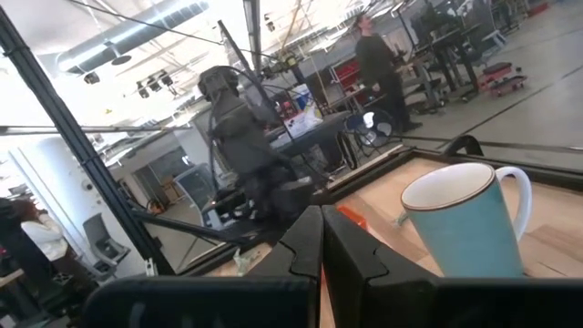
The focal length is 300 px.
### Please say distance from gripper finger tip until the pale blue mug at (452, 200). (in cm) Round it.
approx. 22 centimetres

